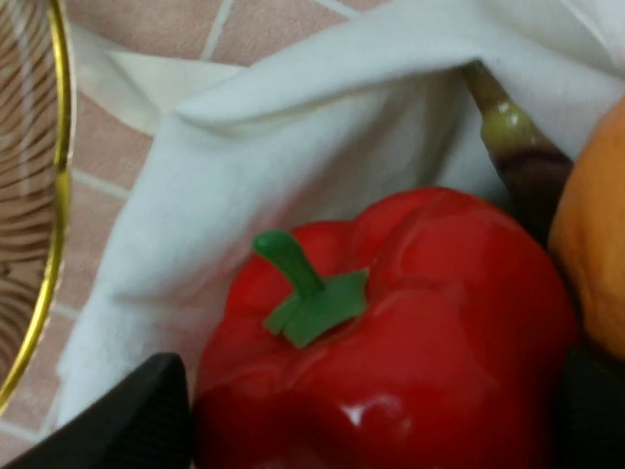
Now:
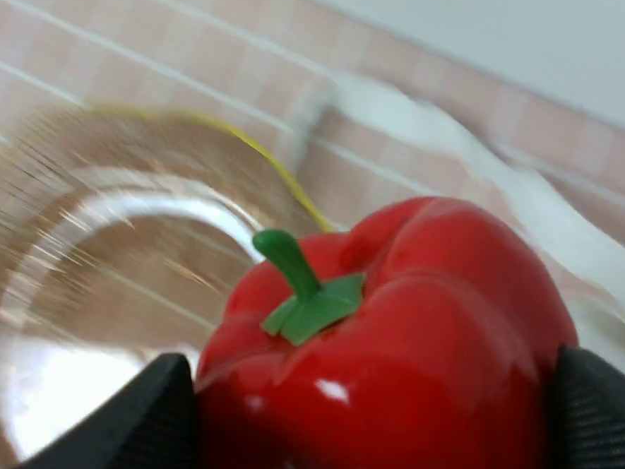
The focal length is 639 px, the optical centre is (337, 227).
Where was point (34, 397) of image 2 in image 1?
out of view
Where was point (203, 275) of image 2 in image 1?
out of view
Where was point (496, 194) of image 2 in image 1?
out of view
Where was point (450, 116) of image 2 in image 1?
out of view
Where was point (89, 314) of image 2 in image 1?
out of view
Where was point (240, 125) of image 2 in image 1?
out of view
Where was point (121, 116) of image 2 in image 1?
out of view
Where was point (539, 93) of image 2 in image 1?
out of view
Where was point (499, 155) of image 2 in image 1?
out of view
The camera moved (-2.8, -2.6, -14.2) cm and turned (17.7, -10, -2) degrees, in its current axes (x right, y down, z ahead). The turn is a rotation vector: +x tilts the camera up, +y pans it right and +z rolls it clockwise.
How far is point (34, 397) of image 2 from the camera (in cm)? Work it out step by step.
In image 1: out of view, so can't triangulate
Depth by eye ≈ 32.1 cm
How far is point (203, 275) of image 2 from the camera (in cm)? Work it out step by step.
In image 1: out of view, so can't triangulate
Depth by eye ≈ 32.7 cm
